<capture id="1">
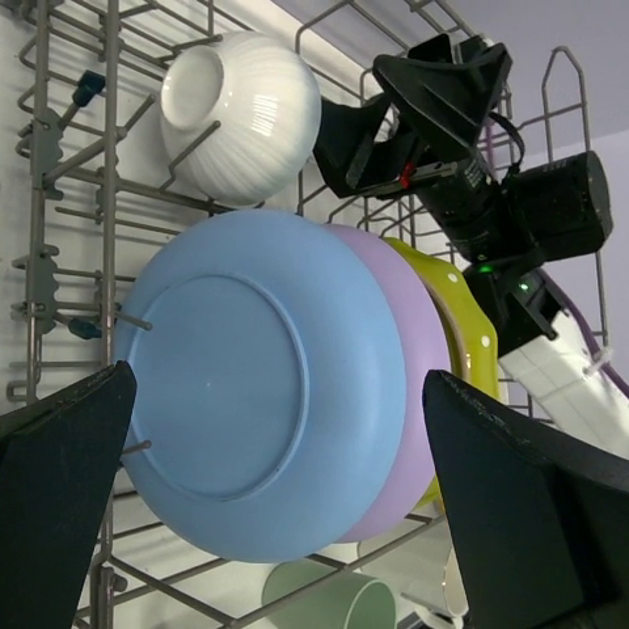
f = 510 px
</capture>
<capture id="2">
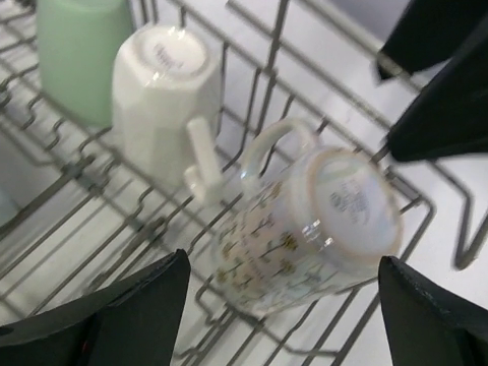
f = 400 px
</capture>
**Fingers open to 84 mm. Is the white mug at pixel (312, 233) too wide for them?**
yes

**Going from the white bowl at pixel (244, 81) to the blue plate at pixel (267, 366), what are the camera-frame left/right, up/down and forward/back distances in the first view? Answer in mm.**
right by 20 / down by 171 / back by 92

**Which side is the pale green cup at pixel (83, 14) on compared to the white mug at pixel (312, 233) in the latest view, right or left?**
left

